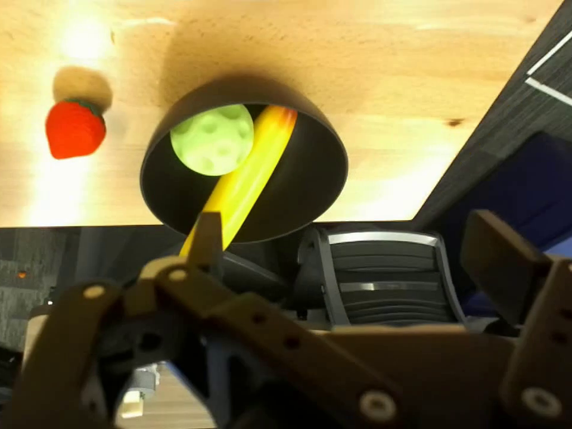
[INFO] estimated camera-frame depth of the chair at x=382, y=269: 138 cm
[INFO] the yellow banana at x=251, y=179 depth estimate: 36 cm
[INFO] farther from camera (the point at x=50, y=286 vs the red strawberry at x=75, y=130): the point at x=50, y=286
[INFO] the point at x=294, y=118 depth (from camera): 35 cm
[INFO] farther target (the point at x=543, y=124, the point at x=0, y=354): the point at x=0, y=354
